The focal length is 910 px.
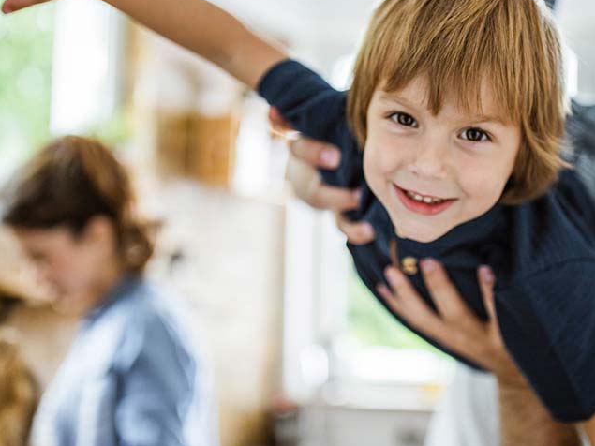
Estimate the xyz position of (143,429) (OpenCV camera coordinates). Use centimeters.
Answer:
(-25, 34, 150)

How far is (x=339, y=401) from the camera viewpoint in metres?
3.45

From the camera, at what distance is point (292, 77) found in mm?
828

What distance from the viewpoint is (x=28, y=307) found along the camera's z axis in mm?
2309

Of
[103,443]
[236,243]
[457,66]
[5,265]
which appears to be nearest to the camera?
[457,66]

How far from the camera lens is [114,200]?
1.65 metres

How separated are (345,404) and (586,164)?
8.65 feet

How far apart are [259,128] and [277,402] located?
41.1 inches

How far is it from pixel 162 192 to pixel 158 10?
6.77 ft

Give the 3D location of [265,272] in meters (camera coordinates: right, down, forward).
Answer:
(-0.12, 0.19, 3.50)

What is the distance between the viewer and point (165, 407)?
1.52m

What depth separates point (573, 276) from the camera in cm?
73

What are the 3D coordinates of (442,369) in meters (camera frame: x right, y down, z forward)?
(0.54, 0.54, 3.33)

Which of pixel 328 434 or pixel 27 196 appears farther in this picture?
pixel 328 434

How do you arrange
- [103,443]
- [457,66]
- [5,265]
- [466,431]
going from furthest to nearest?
1. [5,265]
2. [103,443]
3. [466,431]
4. [457,66]

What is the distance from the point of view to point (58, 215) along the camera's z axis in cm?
159

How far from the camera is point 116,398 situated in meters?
1.55

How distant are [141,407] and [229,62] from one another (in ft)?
2.73

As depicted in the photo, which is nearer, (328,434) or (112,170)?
(112,170)

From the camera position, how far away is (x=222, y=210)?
3.18 m

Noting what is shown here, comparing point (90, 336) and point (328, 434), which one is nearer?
point (90, 336)

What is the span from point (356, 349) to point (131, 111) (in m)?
1.40

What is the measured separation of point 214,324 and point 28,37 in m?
1.23
